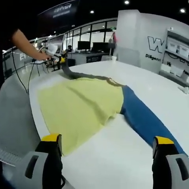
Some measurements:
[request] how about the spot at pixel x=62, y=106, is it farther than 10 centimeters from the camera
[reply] Yep
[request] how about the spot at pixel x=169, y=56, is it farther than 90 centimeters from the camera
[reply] Yep
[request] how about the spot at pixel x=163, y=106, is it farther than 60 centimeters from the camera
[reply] Nope
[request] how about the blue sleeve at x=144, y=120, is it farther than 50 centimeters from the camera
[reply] Nope
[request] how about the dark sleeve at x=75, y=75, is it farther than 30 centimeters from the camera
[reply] Yep
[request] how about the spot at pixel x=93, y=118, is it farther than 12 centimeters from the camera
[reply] Yep
